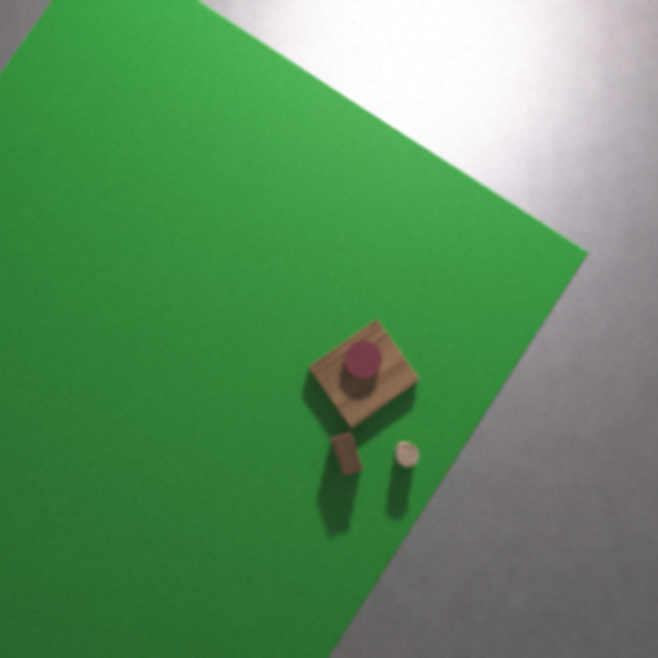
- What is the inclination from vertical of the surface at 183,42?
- 90°
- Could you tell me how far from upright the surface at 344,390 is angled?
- 90°
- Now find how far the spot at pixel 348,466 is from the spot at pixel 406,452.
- 7.9 cm
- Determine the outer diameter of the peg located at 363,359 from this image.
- 4.9 cm
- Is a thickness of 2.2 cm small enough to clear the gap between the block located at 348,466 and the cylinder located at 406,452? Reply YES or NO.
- YES
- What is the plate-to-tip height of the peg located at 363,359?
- 1.4 cm
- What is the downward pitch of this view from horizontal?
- 86°
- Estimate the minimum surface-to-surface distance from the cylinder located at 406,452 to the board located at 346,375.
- 5.6 cm
